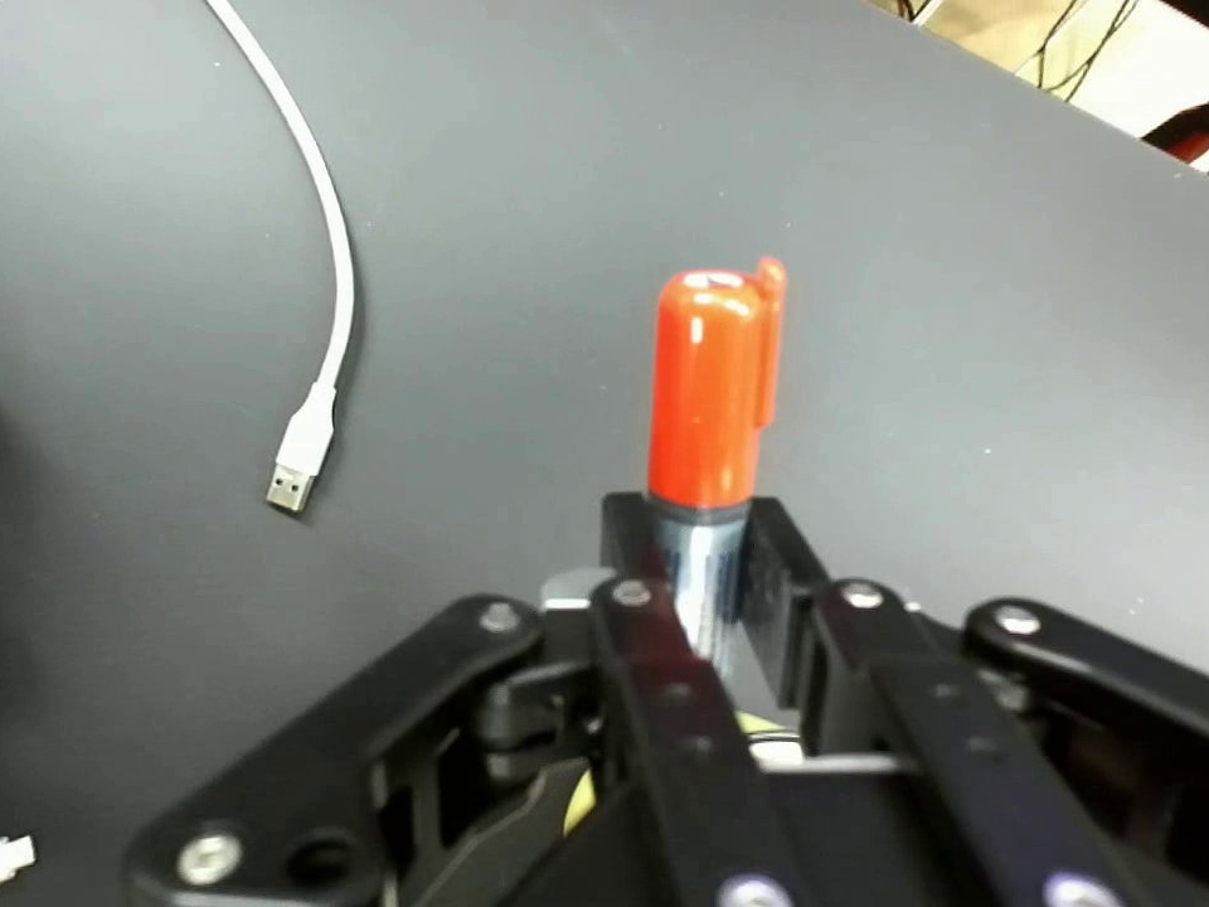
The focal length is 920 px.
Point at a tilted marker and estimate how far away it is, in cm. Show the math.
Pixel: (710, 391)
Opposite edges: (649, 452), (757, 461)
Size in the image = sqrt((757 - 649)^2 + (461 - 452)^2) = 108 px
True size: about 1.8 cm
Distance from the camera = focal length * true size / size in the image = 920 * 1.8 / 108 = 15.3 cm
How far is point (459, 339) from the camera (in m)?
0.303
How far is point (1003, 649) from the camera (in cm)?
11.6
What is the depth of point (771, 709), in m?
0.292
